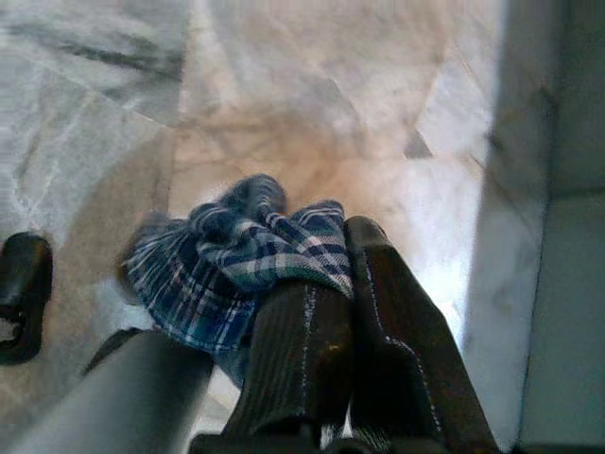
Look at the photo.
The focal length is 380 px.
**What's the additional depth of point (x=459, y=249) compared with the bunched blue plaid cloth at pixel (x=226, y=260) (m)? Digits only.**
0.661

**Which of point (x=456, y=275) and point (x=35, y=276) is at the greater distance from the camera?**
point (x=456, y=275)

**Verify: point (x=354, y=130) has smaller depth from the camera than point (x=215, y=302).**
Nope.

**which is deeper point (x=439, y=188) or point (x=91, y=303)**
point (x=439, y=188)

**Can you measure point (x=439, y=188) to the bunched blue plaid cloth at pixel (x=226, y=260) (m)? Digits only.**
0.707

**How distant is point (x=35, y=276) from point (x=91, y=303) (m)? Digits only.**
0.086

